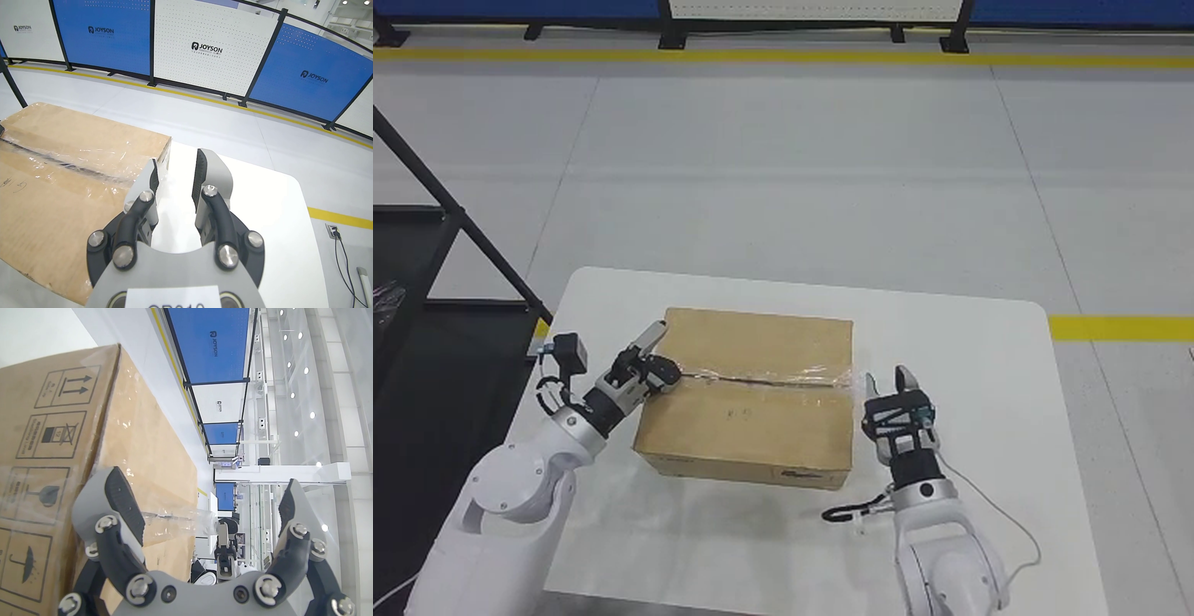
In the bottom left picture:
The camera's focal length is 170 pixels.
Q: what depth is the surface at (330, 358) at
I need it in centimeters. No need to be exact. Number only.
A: 573
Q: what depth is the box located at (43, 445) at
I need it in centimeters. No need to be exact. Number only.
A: 11
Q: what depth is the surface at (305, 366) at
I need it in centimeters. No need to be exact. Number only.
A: 691
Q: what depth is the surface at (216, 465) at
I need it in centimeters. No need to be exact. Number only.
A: 705
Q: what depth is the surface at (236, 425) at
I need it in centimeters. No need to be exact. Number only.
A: 422
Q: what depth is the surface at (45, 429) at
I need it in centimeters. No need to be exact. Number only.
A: 11
